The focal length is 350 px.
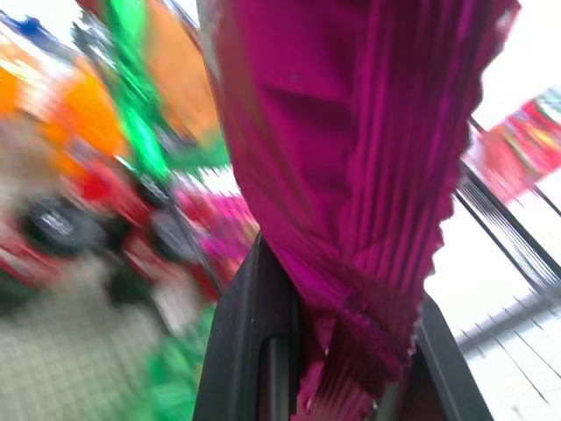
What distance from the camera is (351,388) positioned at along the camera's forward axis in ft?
0.211

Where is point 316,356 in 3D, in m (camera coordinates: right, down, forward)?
(0.008, 0.029, 0.067)

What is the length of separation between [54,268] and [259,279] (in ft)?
0.821

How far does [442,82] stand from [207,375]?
0.059 meters

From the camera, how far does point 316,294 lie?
6.2cm

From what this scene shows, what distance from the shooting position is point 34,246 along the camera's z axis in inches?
9.22

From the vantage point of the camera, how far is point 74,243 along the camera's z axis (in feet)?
0.805

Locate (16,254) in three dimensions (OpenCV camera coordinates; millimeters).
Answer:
(-182, 32, 235)

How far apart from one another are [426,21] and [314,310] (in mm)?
48

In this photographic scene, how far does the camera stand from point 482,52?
4.3 centimetres

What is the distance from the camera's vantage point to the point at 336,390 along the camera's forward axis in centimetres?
6.6

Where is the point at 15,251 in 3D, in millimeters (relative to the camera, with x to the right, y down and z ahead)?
(-181, 29, 234)

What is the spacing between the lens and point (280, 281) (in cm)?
6.7

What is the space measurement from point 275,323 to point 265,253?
1.5cm

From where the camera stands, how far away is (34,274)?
249 mm

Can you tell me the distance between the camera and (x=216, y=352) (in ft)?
0.198
